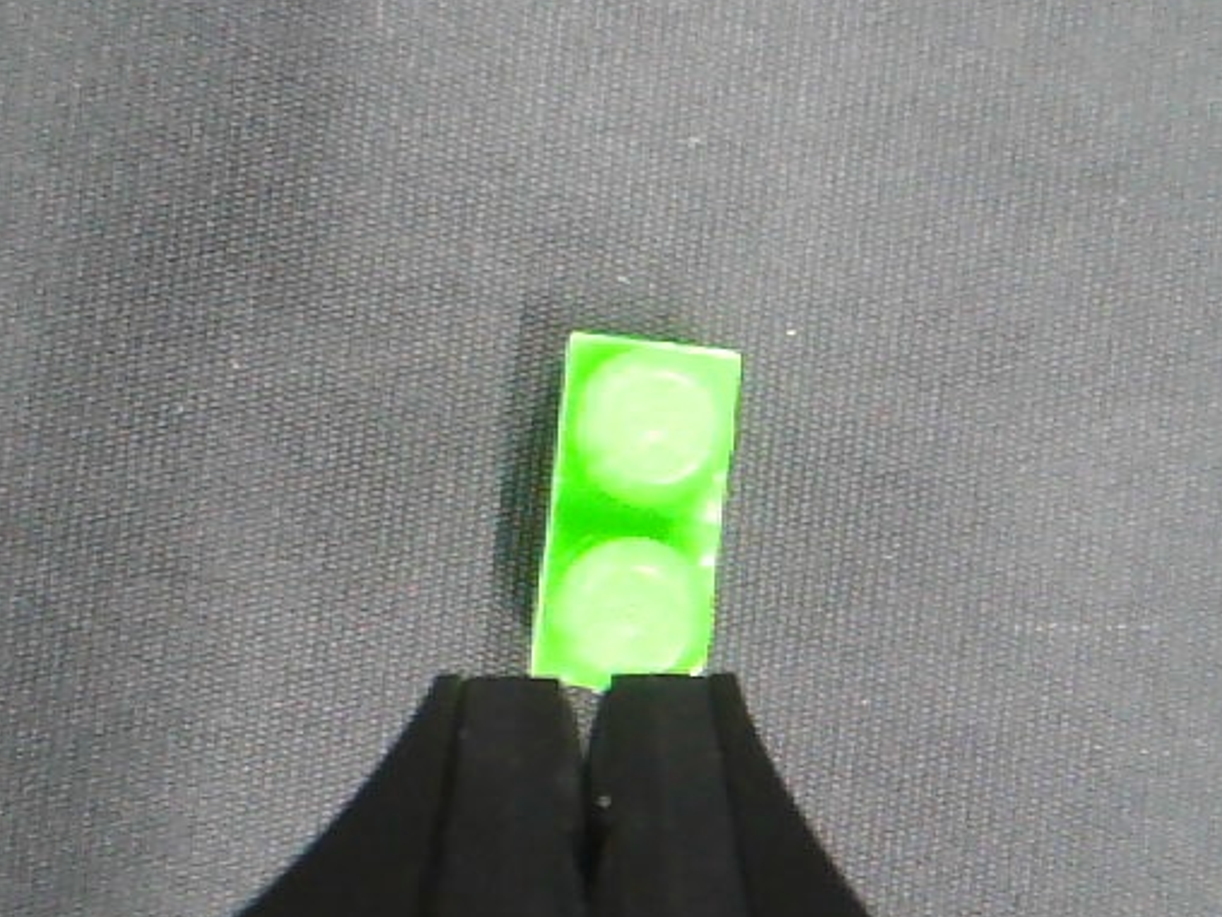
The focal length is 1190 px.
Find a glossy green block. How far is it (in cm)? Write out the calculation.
Pixel: (648, 407)
Opposite edges: (552, 506), (720, 526)
Apparent size = sqrt((720 - 552)^2 + (526 - 506)^2) = 169 px
Actual size ≈ 2.9 cm
Distance from the camera = focal length * actual size / apparent size = 1190 * 2.9 / 169 = 20.4 cm
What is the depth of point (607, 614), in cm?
19.6
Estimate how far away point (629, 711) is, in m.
0.101
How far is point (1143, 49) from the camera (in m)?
0.243
